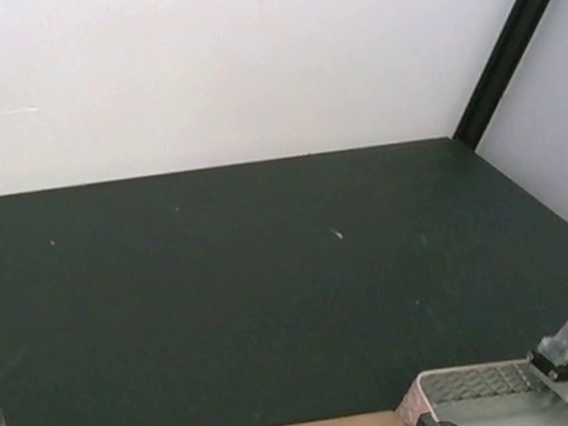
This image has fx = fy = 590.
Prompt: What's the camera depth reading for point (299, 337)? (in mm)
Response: 513

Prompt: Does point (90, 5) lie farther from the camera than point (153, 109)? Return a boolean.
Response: False

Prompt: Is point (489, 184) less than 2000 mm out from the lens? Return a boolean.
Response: True

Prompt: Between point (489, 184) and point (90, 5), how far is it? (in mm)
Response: 542

